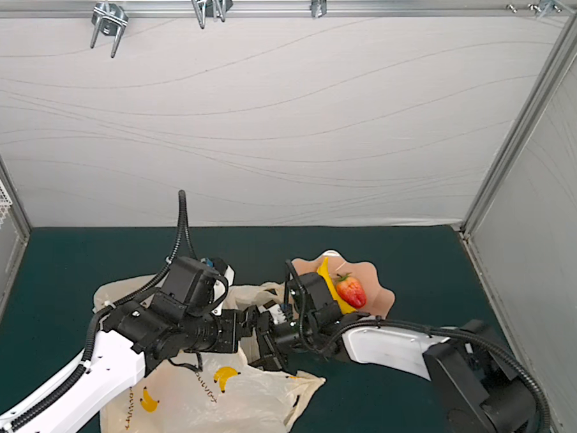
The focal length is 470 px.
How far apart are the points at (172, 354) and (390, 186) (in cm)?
83.2
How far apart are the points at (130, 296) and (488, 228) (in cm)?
101.6
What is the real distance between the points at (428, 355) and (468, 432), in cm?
9.6
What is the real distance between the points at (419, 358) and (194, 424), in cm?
39.9
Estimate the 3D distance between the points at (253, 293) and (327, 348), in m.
0.261
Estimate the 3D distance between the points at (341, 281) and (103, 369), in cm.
69.2
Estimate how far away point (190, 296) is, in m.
0.600
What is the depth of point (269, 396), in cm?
77.6
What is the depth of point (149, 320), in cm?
58.3
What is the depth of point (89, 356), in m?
0.505
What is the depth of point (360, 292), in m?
1.060
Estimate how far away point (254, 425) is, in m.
0.806
